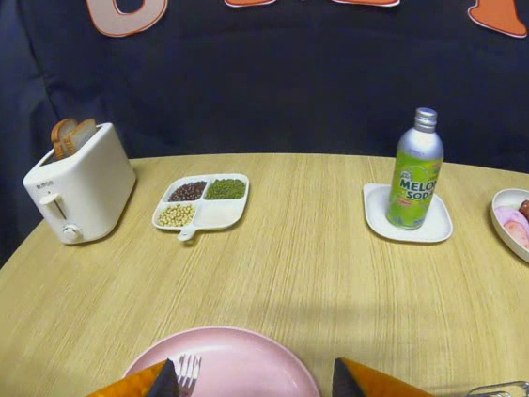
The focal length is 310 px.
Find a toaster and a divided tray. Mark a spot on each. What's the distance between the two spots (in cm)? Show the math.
Toaster: pixel (79, 185), depth ≈ 40.6 cm
Divided tray: pixel (201, 202), depth ≈ 49.8 cm
Difference across the image ≈ 18.0 cm
Depth difference = 49.8 − 40.6 = 9.2 cm
Distance = √(difference across the image² + depth difference²) = √(18.0² + 9.2²) = 20.2 cm
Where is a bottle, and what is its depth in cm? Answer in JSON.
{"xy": [414, 171], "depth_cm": 33.5}
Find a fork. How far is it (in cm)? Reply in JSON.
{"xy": [187, 369], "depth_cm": 28.9}
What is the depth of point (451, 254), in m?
0.366
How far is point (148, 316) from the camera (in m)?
0.356
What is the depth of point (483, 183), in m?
0.477
